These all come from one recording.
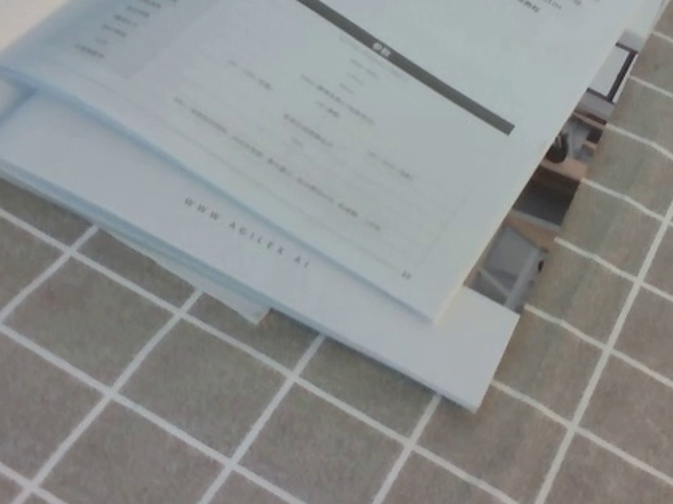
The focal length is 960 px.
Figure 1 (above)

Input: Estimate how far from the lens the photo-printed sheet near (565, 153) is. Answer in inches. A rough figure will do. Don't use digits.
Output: Seventeen inches.
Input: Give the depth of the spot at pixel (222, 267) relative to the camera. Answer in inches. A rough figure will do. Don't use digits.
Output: Fourteen inches.
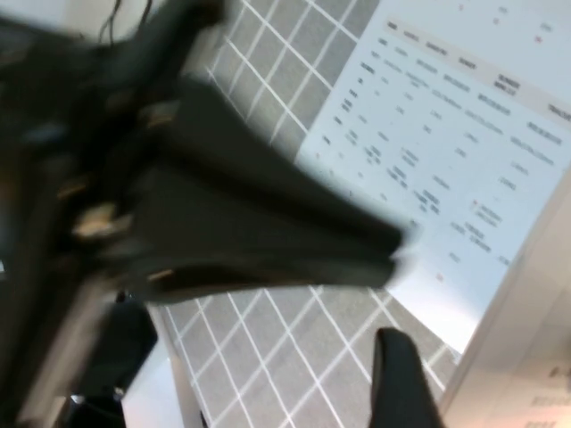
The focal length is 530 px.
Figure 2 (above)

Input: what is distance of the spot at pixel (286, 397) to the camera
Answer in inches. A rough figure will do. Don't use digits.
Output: Sixteen inches.
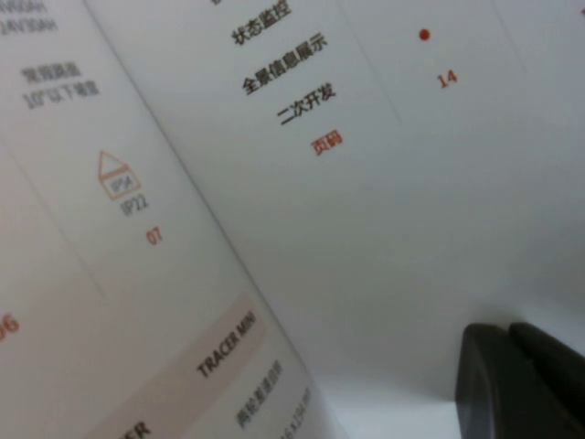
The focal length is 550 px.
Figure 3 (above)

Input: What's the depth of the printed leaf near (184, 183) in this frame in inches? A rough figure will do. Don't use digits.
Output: Four inches.
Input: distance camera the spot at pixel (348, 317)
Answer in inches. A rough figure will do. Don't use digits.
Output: Four inches.
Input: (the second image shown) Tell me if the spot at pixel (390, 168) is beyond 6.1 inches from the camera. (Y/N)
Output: Y.
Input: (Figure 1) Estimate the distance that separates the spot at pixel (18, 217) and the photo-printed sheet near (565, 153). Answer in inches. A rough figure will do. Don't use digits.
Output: Nine inches.
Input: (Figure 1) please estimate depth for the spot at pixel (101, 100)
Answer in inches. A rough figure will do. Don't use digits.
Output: Fifteen inches.
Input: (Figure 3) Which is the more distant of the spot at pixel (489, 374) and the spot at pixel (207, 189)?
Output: The spot at pixel (207, 189).
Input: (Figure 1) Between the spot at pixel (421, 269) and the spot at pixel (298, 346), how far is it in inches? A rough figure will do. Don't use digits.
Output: Two inches.
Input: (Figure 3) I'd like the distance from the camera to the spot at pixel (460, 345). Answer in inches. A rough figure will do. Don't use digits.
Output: Four inches.
